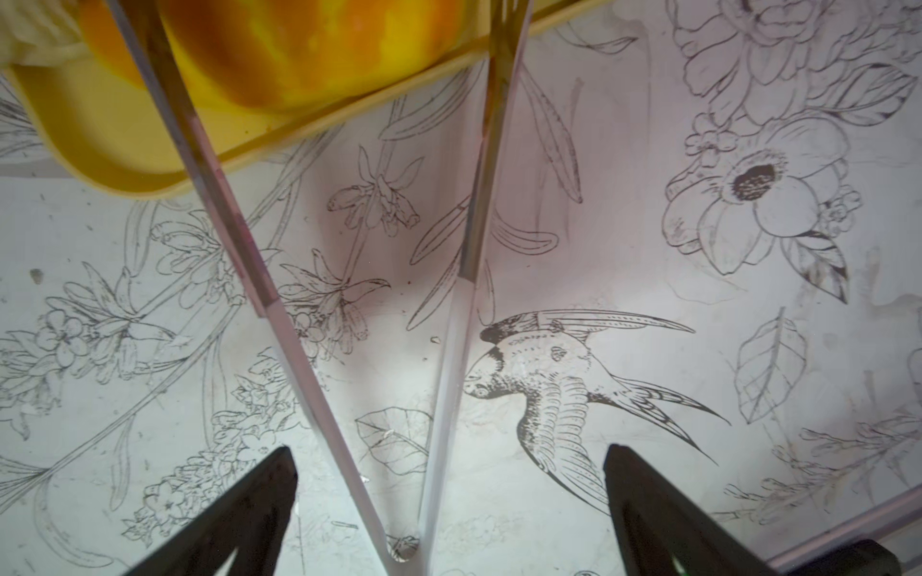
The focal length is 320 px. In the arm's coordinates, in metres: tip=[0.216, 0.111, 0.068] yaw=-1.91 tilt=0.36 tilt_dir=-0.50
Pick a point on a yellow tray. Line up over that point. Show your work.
Yellow tray: at (94, 116)
Going straight down, the gripper lands at: (446, 377)
Error right in the image ≈ -0.140 m
Error up in the image ≈ 0.106 m
Image right, in the arm's axes = (cos(yaw), sin(yaw)) = (cos(-1.91), sin(-1.91)) = (-0.333, -0.943)
Image up, in the arm's axes = (-sin(yaw), cos(yaw)) = (0.943, -0.333)
Move = error right × image right + error up × image up = -0.140 × (-0.333, -0.943) + 0.106 × (0.943, -0.333) = (0.147, 0.097) m
New position = tip + move = (0.216, 0.111) + (0.147, 0.097) = (0.363, 0.208) m
Distance to move = √(0.147² + 0.097²) = 0.176 m
Already lined up (within 0.02 m)? 0.176 ≥ 0.02, so no
